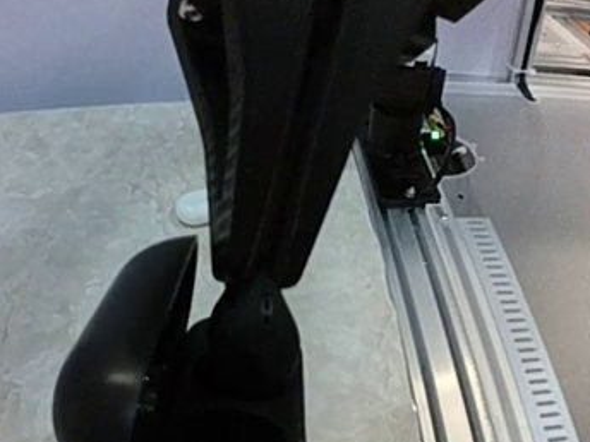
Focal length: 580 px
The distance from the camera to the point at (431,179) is 24.8 inches.
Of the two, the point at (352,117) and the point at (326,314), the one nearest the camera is the point at (352,117).
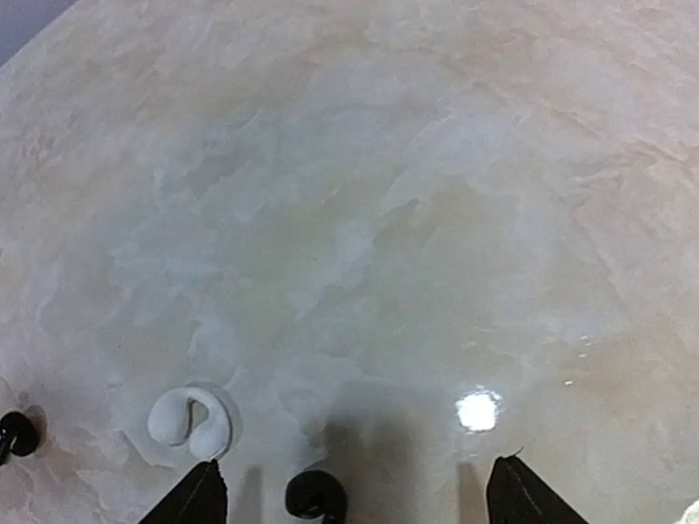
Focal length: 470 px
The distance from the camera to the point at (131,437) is 5.8 inches.
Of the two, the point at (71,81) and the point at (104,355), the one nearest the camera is the point at (104,355).
